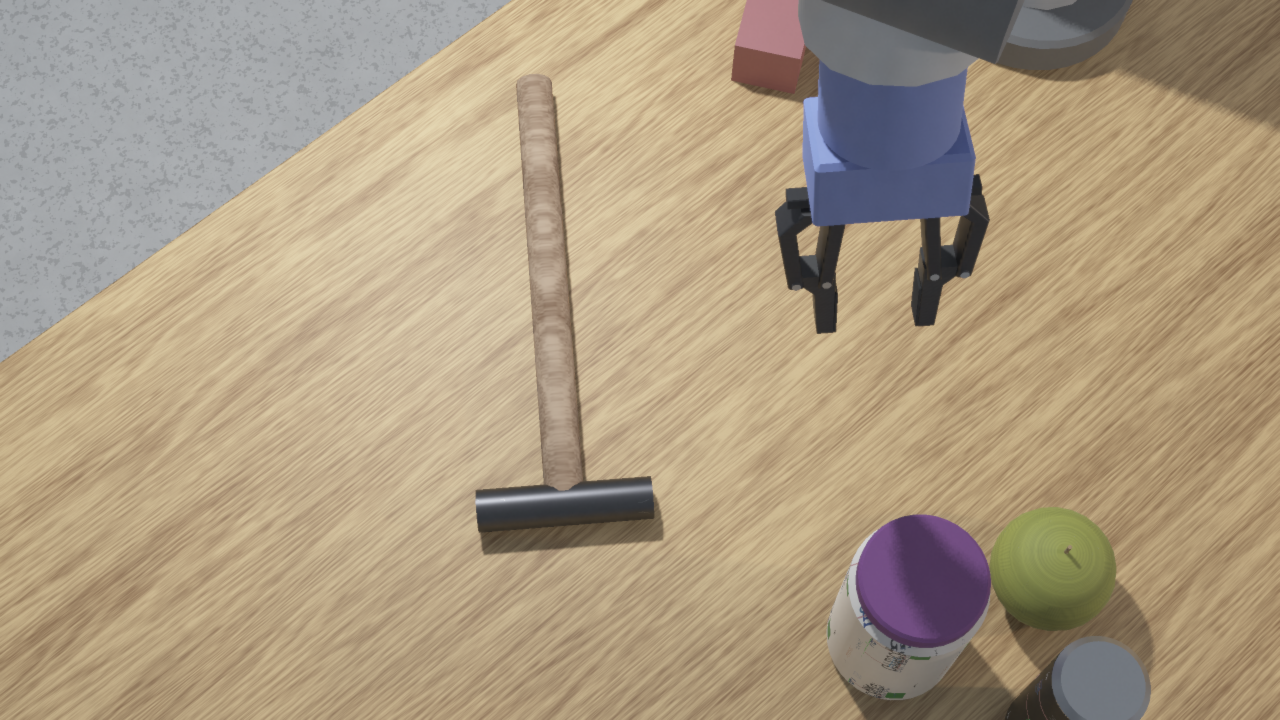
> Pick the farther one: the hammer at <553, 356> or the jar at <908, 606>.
The hammer.
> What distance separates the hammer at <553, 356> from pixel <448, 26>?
99.5 cm.
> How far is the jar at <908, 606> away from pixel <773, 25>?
44.8 cm.
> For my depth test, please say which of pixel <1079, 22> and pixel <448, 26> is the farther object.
Pixel <448, 26>.
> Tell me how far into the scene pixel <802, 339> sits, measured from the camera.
114.7 cm.
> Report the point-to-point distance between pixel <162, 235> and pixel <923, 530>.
119.1 cm.
